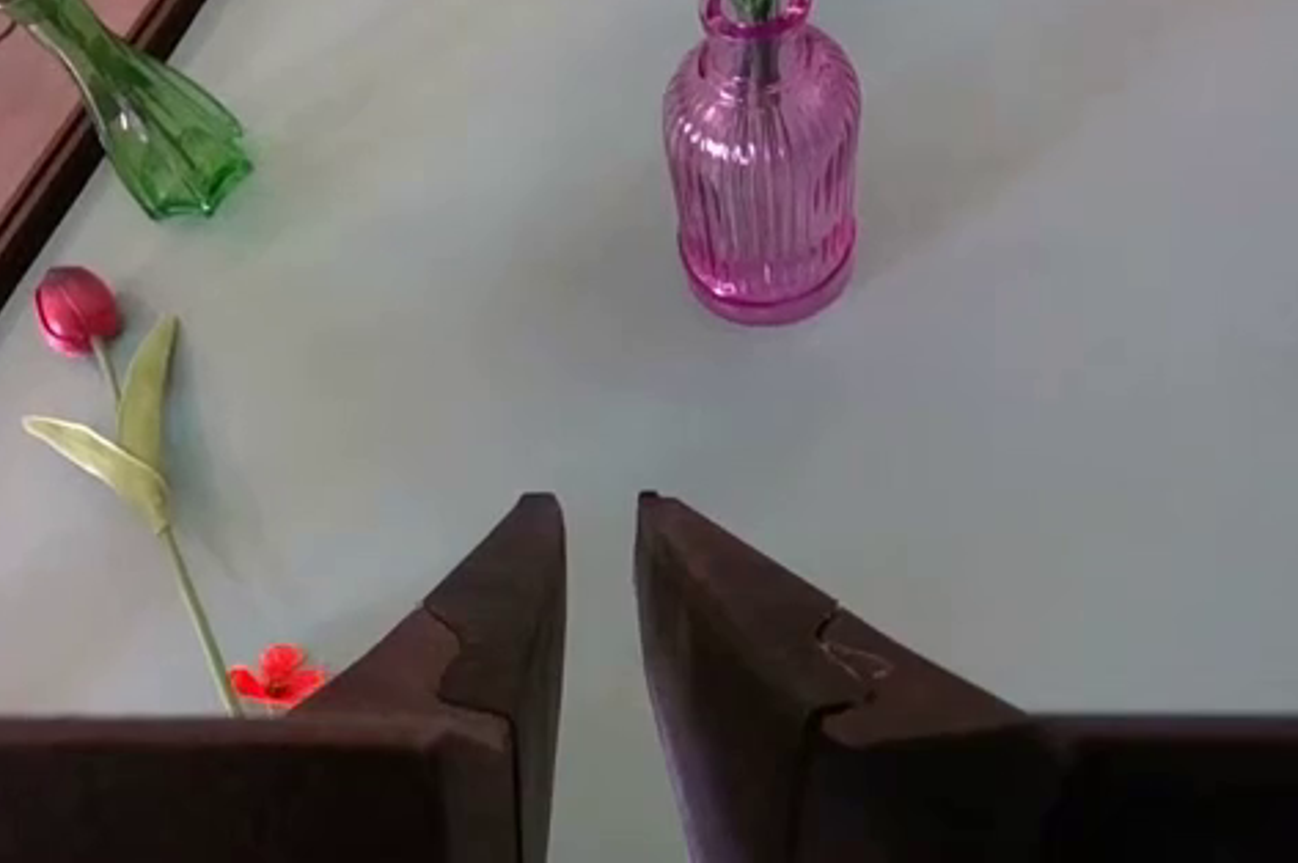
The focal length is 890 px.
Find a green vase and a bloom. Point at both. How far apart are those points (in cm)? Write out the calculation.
Green vase: at (166, 130), depth ≈ 41.5 cm
Bloom: at (75, 300), depth ≈ 39.9 cm
Gap across the image ≈ 8.8 cm
Depth gap = 41.5 - 39.9 = 1.6 cm
Total distance = sqrt(gap across the image^2 + depth gap^2) = sqrt(8.8^2 + 1.6^2) = 8.9 cm
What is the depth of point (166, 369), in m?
0.401
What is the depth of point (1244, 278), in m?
0.296
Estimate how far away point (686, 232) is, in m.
0.320
